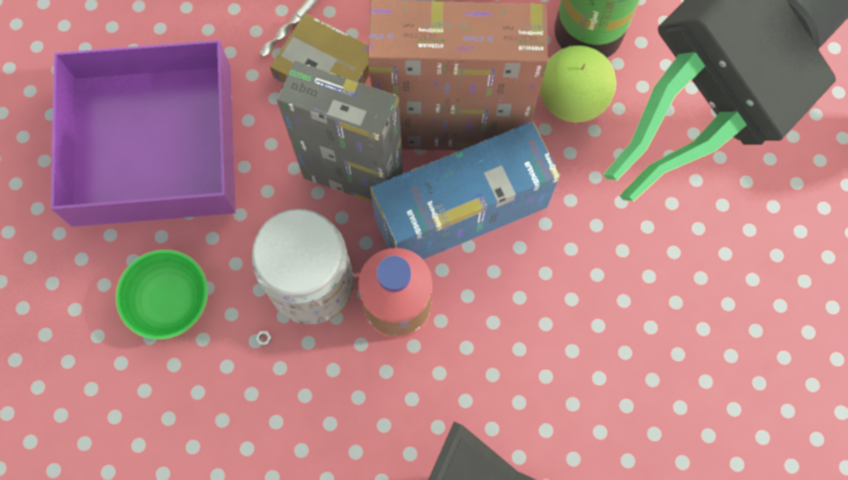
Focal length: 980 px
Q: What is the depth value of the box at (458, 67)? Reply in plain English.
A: The range from the camera to the box at (458, 67) is 0.840 meters.
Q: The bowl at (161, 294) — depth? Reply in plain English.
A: From the lens, the bowl at (161, 294) is about 0.981 meters away.
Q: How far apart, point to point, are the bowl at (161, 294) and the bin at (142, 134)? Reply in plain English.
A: The 3D distance between the bowl at (161, 294) and the bin at (142, 134) comes to 0.175 meters.
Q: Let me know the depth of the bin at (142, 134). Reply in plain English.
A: Seen from the camera, the bin at (142, 134) lies at a depth of 1.029 meters.
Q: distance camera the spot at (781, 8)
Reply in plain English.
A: The camera is separated from the spot at (781, 8) by 0.654 meters.
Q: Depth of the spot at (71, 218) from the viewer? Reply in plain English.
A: The depth at the spot at (71, 218) is 0.979 meters.
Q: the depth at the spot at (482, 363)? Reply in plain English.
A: From the lens, the spot at (482, 363) is about 0.966 meters away.
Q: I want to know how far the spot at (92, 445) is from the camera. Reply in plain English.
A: From the lens, the spot at (92, 445) is about 0.944 meters away.
